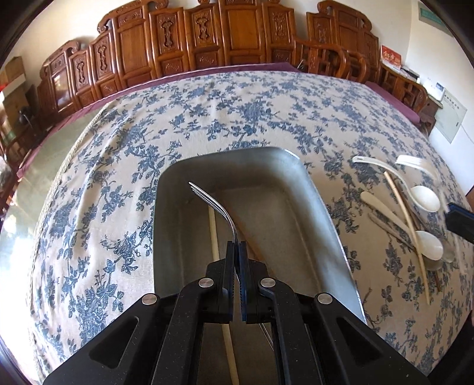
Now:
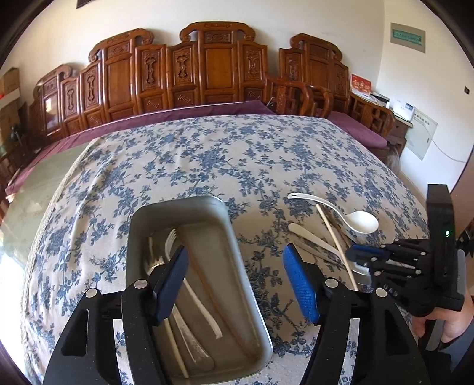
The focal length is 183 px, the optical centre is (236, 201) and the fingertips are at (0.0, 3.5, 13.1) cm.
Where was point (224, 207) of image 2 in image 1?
[295, 161]
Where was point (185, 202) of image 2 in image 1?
[236, 156]
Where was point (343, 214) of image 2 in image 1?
[407, 187]
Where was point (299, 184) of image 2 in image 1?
[360, 147]
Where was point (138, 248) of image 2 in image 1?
[168, 222]
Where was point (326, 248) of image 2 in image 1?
[398, 224]
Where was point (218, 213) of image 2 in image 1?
[285, 170]
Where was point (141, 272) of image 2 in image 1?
[173, 257]
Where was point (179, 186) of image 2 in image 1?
[219, 141]
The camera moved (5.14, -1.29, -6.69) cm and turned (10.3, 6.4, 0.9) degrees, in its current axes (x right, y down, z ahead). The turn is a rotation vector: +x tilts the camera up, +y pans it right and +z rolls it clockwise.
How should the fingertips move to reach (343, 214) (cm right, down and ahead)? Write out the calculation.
Same point in image 1: (407, 187)
Lens distortion: too large to triangulate
Depth ≈ 27.9 cm
Right of the camera ≈ 18.7 cm
Down from the camera ≈ 2.3 cm
From the fingertips = (right, down, depth) - fingertips = (18.7, 2.3, 27.9) - (0.0, 3.5, 13.1) = (18.7, -1.2, 14.8) cm
Between the fingers? no
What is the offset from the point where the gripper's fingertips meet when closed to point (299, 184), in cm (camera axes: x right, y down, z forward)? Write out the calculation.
Same point in image 1: (360, 147)
Lens distortion: too large to triangulate
Depth ≈ 34.7 cm
Right of the camera ≈ 12.6 cm
Down from the camera ≈ -3.4 cm
From the fingertips = (right, down, depth) - fingertips = (12.6, -3.4, 34.7) - (0.0, 3.5, 13.1) = (12.6, -6.9, 21.6) cm
Between the fingers? no
